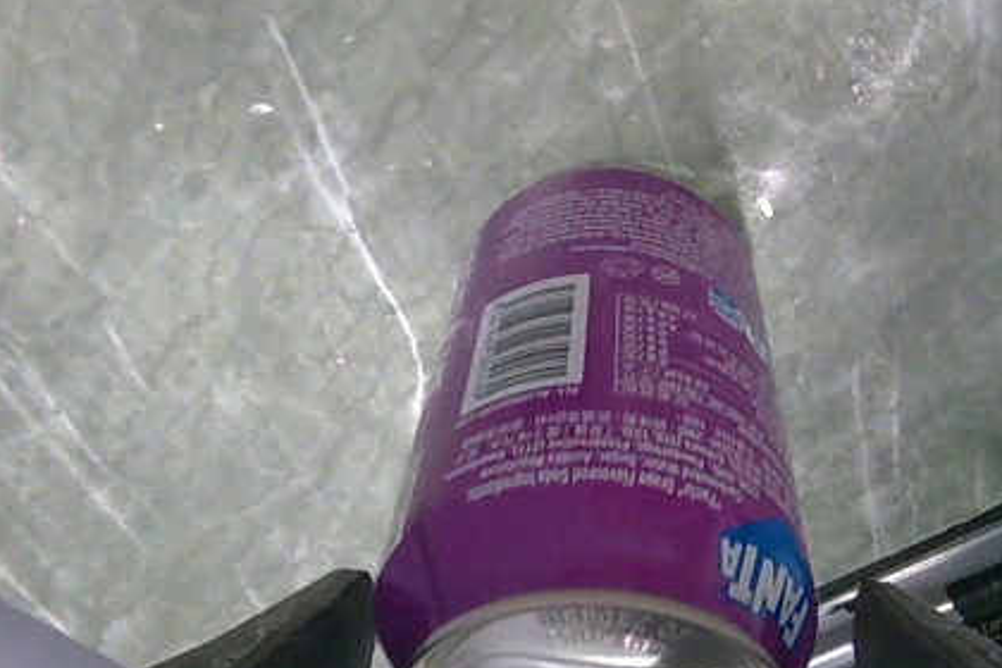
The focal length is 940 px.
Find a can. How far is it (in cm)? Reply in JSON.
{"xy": [600, 611], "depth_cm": 11.2}
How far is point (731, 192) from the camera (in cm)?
19.6
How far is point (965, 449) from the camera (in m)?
0.243
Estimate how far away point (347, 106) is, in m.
0.184
